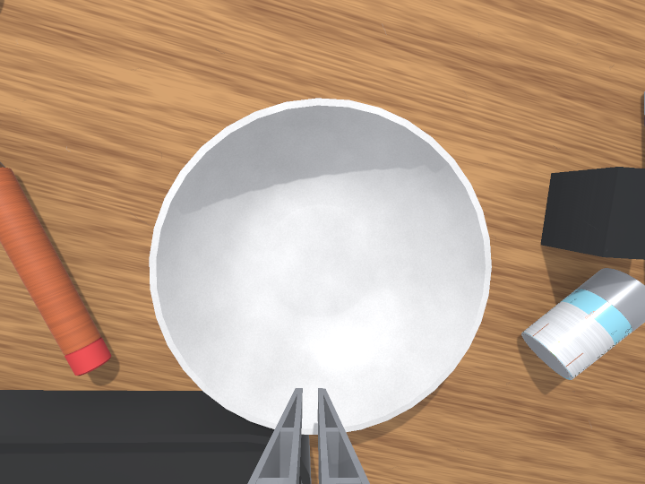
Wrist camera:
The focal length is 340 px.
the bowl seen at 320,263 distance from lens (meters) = 0.195
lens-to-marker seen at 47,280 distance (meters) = 0.174
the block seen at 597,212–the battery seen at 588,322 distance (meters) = 0.060
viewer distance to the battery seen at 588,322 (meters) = 0.184
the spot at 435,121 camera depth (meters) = 0.193
